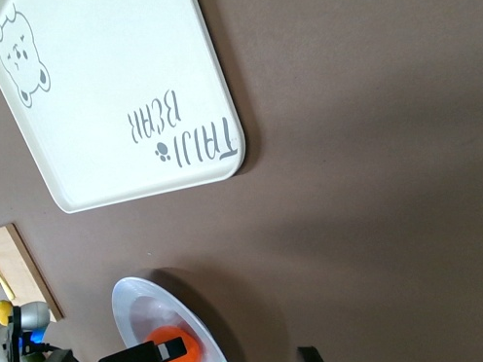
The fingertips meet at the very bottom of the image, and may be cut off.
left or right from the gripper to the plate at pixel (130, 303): left
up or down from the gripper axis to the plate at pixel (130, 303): down
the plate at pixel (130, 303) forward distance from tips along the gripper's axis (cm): 32.6
